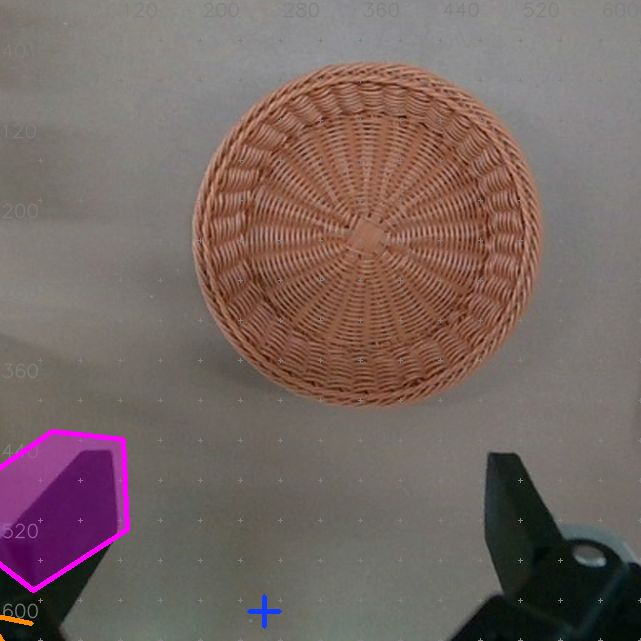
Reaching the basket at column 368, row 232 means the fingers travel 2.9 cm to the right, 0.9 cm up and 41.3 cm forward.
